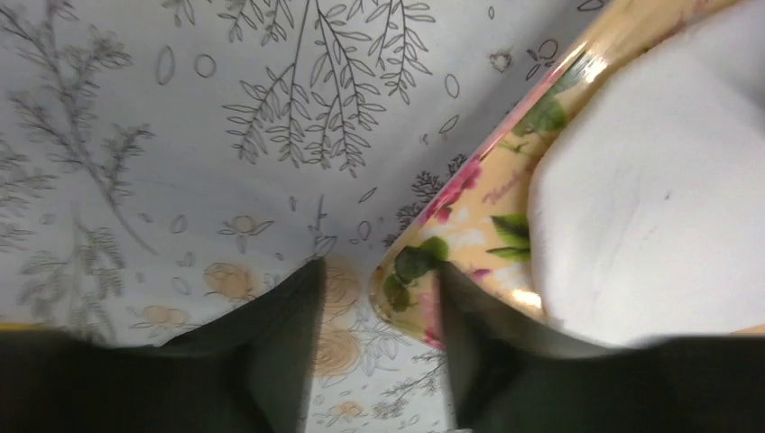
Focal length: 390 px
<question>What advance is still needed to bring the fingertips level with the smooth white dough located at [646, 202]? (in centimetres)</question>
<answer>About 0.9 centimetres</answer>
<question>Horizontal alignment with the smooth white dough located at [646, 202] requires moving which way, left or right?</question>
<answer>Right</answer>
